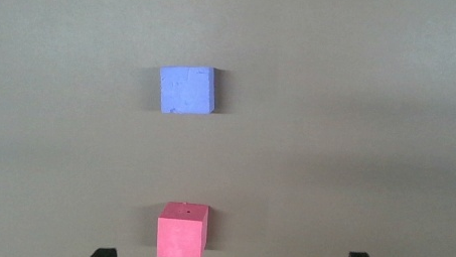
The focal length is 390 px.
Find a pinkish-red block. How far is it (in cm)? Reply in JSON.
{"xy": [181, 237], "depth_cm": 52.3}
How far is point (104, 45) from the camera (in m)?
0.543
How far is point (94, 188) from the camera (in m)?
0.575
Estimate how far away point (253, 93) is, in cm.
55.2
